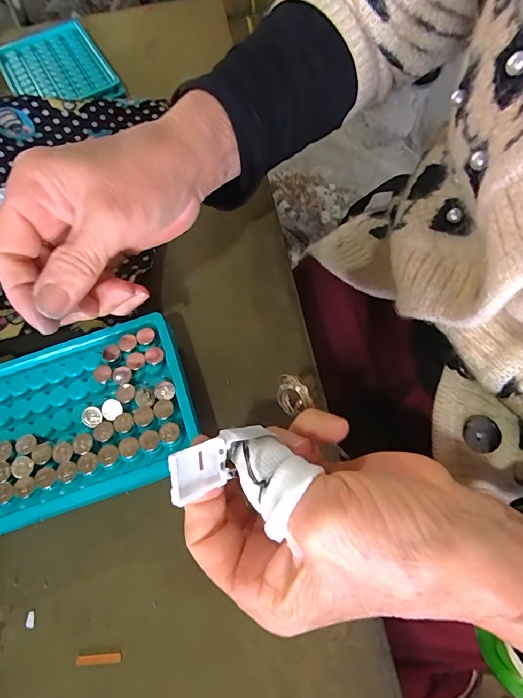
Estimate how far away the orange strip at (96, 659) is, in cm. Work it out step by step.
Endpoints: (75, 661), (122, 657)
Physical size ≈ 2.3 cm
Size in pixels = sqrt((122 - 75)^2 + (661 - 657)^2) = 47 px
Focal length ≈ 430 px
Depth = focal length * physical size / size in pixels = 430 * 2.3 / 47 = 21.0 cm
